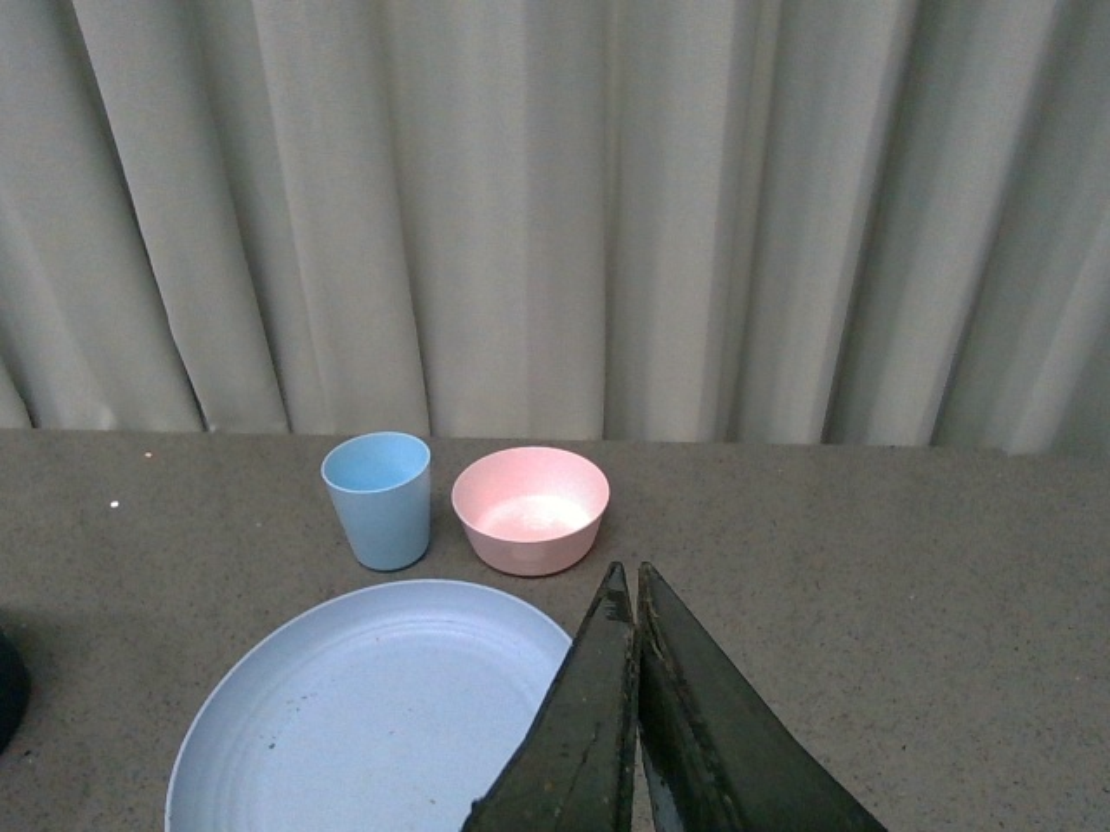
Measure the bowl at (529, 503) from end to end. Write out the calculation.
Actual size ≈ 11.2 cm
Endpoints: (457, 512), (602, 512)
Size in the image = 602 - 457 = 145 px
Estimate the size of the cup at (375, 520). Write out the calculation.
Actual size ≈ 10.1 cm
Endpoints: (375, 434), (375, 569)
Size in the image = 569 - 434 = 135 px
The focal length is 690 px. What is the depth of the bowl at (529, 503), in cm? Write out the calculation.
Depth = focal length · actual size / size in the image = 690 · 11.2 / 145 = 53.3 cm
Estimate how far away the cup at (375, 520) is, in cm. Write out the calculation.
Depth = focal length · actual size / size in the image = 690 · 10.1 / 135 = 51.6 cm
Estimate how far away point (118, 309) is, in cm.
62.0
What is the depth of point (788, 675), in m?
0.429
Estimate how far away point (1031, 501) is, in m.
0.581
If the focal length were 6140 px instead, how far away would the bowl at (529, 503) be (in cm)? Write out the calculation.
Depth = focal length · actual size / size in the image = 6140 · 11.2 / 145 = 474.3 cm
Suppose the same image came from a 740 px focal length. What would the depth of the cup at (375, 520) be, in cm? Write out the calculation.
Depth = focal length · actual size / size in the image = 740 · 10.1 / 135 = 55.4 cm
